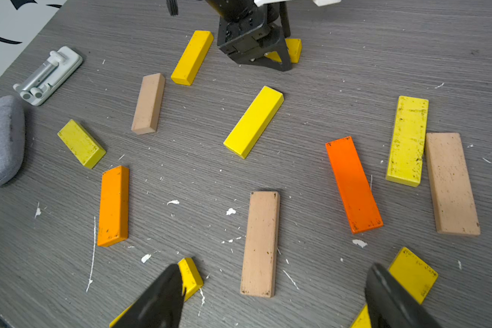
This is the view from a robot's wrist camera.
The distance between the lens and the orange block seen at x=360, y=205 is 0.237 m.
The lime-yellow block seen at x=248, y=130 is located 0.217 m from the end effector's fingertips.
To be level with the speckled yellow block seen at x=410, y=121, the gripper must still advance 0.176 m.
Seen from the wrist camera, the speckled yellow block seen at x=410, y=121 is offset from the fingertips by 0.133 m right.
With the gripper as reference, the orange block seen at x=360, y=205 sits to the right.
